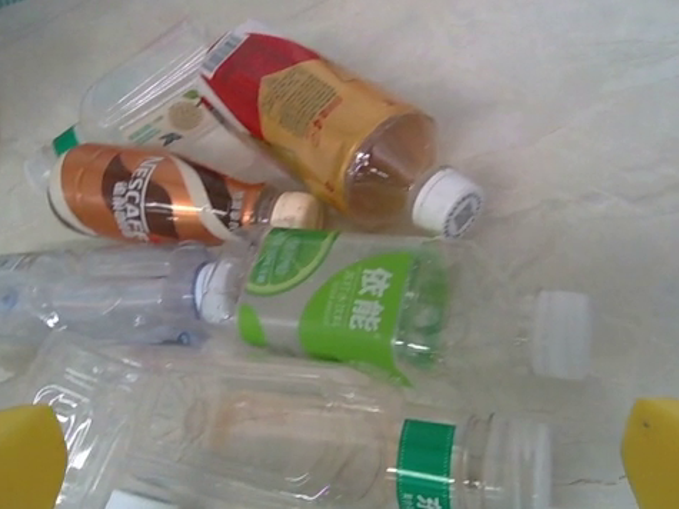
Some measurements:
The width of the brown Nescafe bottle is 4.2 cm.
